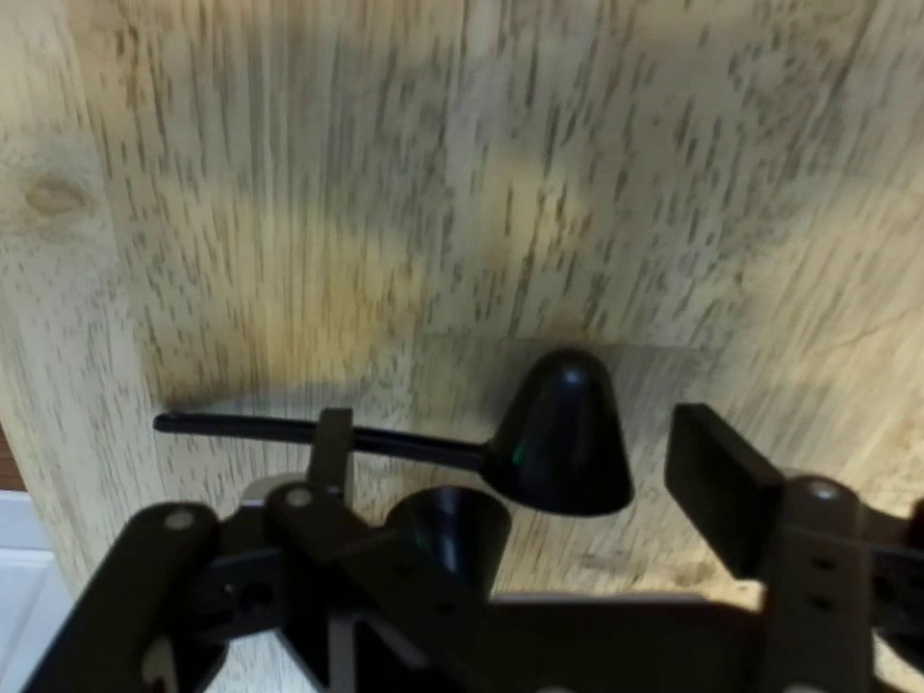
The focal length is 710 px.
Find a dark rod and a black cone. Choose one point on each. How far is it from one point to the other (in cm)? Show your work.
Dark rod: at (448, 453), depth ~ 16.7 cm
Black cone: at (555, 465), depth ~ 15.6 cm
Offset in the image plane ~ 2.3 cm
Depth offset = 16.7 - 15.6 = 1.1 cm
Total distance = sqrt(offset in the image plane**2 + depth offset**2) = sqrt(2.3**2 + 1.1**2) = 2.5 cm
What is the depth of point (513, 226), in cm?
14.0
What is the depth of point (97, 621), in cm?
8.9
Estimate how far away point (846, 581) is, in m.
0.09
